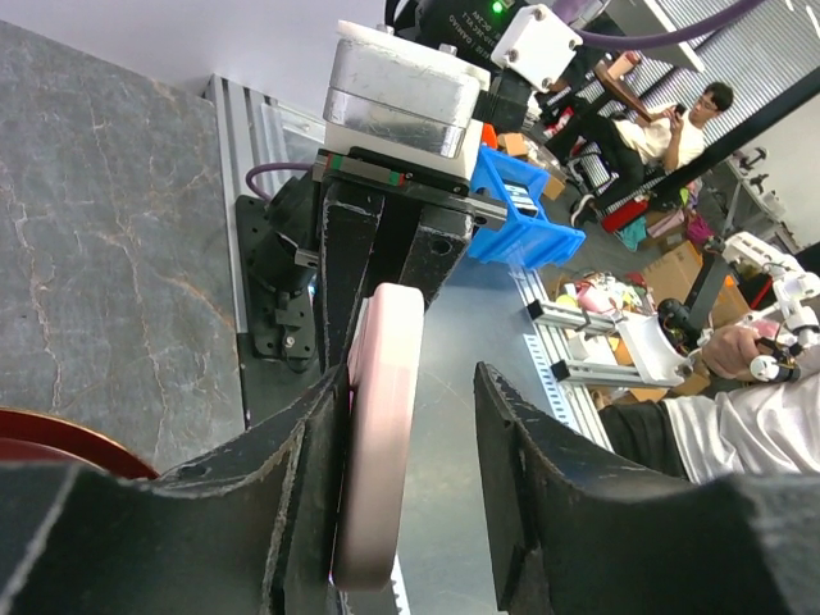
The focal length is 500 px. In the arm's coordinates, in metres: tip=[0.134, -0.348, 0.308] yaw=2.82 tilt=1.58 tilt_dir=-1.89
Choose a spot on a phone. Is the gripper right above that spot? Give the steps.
Phone: at (386, 352)
Going straight down, the gripper lands at: (155, 569)
Offset right in the image ≈ -0.023 m, after correcting for the viewing angle (in raw pixels, the point is right of the landing spot)
Offset up in the image ≈ -0.014 m, after correcting for the viewing angle (in raw pixels, the point is above the landing spot)
Image right, in the arm's axes = (cos(yaw), sin(yaw)) = (cos(2.82), sin(2.82)) = (-0.949, 0.316)
Image up, in the arm's axes = (-sin(yaw), cos(yaw)) = (-0.316, -0.949)
Move = offset right * image right + offset up * image up = -0.023 * (-0.949, 0.316) + (-0.014) * (-0.316, -0.949) = (0.026, 0.006) m
Goal = tip + move = (0.134, -0.348) + (0.026, 0.006) = (0.160, -0.342) m
Length of the move = sqrt(0.026^2 + 0.006^2) = 0.027 m
Lined up (within 0.02 m)? 0.027 >= 0.02, so no
